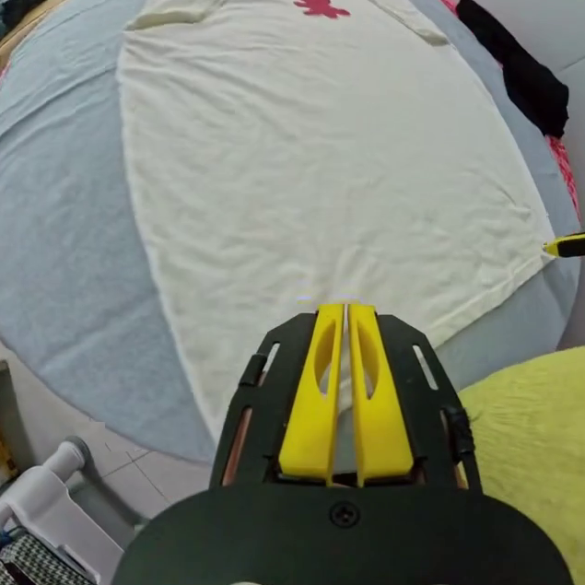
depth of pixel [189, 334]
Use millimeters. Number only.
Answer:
198
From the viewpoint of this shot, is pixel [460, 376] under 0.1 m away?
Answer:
no
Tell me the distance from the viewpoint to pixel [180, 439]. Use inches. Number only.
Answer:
7.4
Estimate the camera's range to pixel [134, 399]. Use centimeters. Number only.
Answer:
18.4
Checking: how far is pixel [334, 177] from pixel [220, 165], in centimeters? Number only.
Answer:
10.9
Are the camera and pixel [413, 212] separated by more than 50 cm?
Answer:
no
